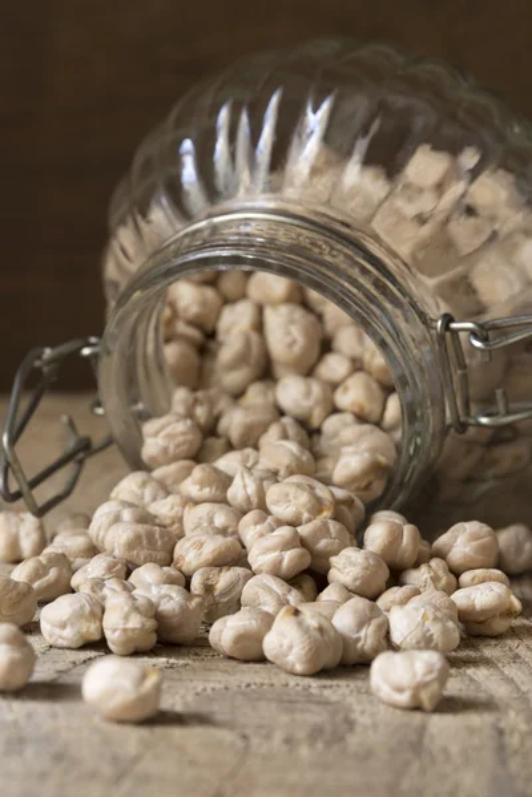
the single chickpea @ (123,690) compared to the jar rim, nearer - The single chickpea.
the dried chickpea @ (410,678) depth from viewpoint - 24.6 cm.
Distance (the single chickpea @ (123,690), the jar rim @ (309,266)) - 9.0 cm.
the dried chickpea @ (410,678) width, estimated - 1.0 cm.
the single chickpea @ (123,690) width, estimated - 1.0 cm.
